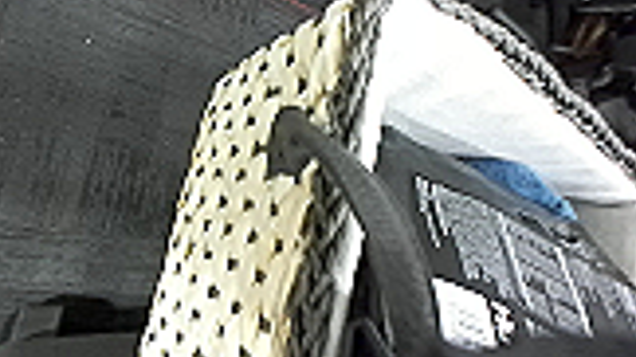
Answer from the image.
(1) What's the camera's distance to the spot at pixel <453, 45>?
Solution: 0.176 m
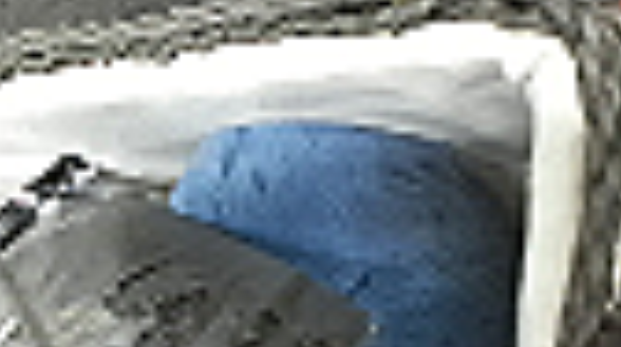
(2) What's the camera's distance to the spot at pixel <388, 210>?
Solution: 0.201 m
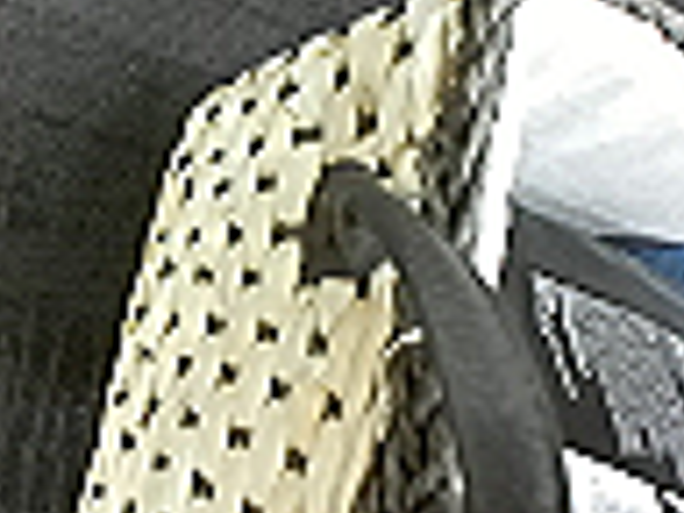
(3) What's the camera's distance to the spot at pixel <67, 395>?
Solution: 0.254 m
